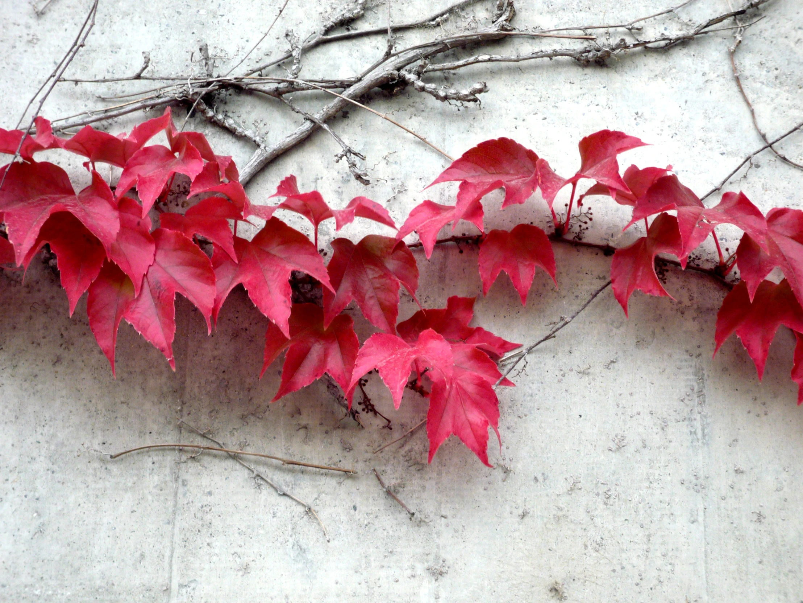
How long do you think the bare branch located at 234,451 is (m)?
0.252 metres

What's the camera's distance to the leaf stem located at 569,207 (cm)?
74.8 centimetres

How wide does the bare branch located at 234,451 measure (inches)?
0.1 inches

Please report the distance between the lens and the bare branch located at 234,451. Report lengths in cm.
75.3 centimetres

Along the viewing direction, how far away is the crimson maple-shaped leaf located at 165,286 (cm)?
65.7 centimetres

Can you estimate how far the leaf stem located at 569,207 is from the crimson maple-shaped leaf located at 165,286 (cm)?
40.0 centimetres

